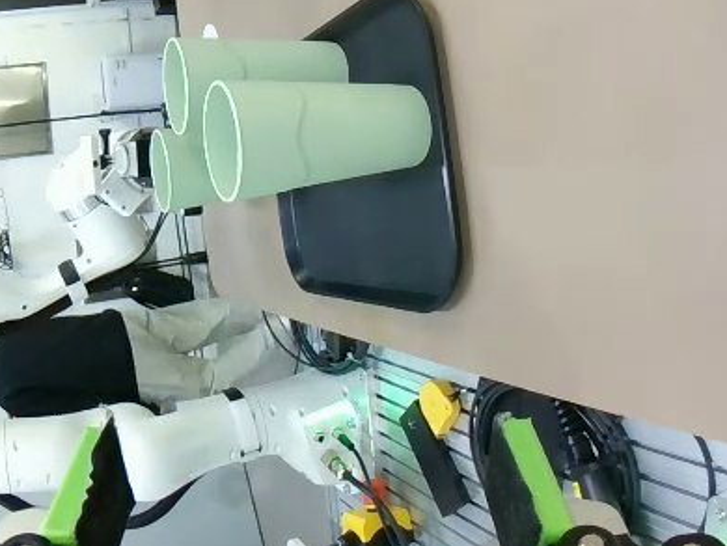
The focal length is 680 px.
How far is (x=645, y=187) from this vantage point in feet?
1.121

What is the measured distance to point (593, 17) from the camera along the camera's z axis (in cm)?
34.7

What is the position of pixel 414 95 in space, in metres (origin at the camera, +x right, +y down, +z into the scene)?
(0.041, -0.136, 0.508)

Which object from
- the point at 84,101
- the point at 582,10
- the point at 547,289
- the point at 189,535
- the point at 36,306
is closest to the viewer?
the point at 582,10

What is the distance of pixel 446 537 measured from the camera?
867 mm

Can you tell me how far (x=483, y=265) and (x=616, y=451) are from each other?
0.751ft

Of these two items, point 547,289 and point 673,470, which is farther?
point 673,470

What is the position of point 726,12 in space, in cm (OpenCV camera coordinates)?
(17.4, -12.0, 27.3)

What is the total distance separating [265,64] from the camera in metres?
0.560

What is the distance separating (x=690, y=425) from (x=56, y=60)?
4.329 m

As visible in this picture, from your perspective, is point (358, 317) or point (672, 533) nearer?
point (672, 533)

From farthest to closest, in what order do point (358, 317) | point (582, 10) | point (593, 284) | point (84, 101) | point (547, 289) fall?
1. point (84, 101)
2. point (358, 317)
3. point (547, 289)
4. point (593, 284)
5. point (582, 10)

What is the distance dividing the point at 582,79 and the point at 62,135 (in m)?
4.101

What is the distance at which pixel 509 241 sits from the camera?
453 mm

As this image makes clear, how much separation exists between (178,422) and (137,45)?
3.744 meters

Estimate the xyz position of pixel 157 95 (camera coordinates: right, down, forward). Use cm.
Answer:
(-132.7, -115.1, 414.8)

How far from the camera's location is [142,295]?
156.71 inches

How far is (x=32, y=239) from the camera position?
3800mm

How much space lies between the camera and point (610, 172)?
1.186 ft

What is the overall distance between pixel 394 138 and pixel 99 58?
13.330 ft

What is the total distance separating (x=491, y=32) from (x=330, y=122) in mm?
127

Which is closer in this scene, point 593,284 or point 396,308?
point 593,284

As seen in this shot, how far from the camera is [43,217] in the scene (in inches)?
151.41
